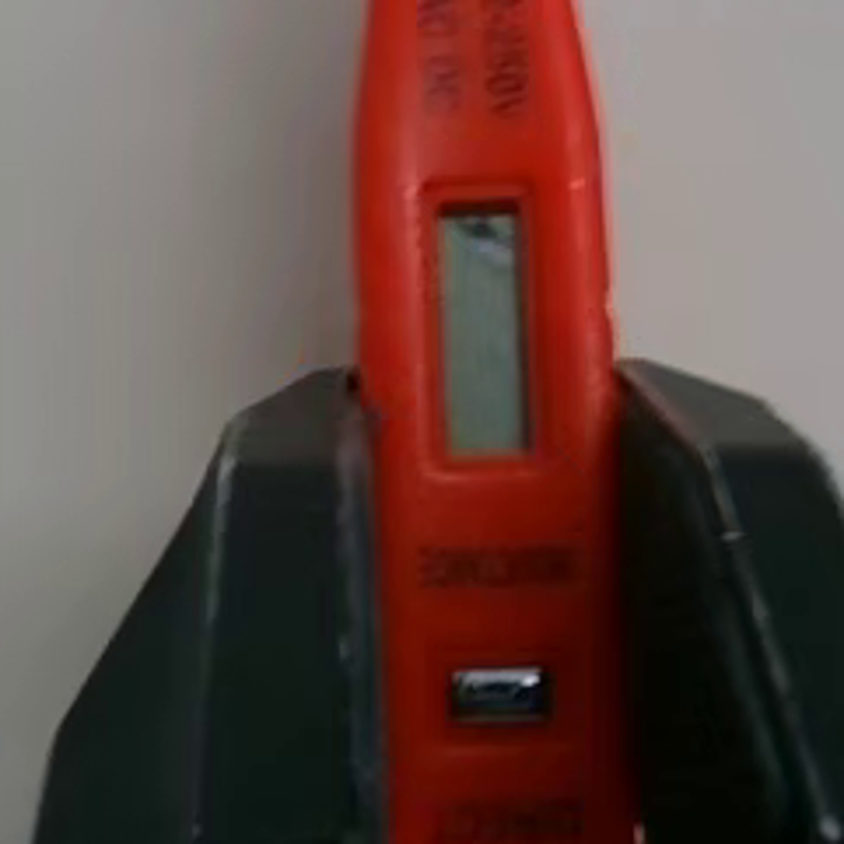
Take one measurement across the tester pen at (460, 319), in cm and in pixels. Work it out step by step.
Real size: about 1.6 cm
Edge pixels: (360, 324), (612, 312)
Size in pixels = sqrt((612 - 360)^2 + (324 - 312)^2) = 252 px
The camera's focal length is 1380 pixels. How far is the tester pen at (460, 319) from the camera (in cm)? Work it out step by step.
Depth = focal length * real size / size in pixels = 1380 * 1.6 / 252 = 8.8 cm
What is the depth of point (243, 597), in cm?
6.6
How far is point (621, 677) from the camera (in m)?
0.082
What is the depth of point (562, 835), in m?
0.081
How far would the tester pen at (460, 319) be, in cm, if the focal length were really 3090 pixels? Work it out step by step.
Depth = focal length * real size / size in pixels = 3090 * 1.6 / 252 = 19.6 cm
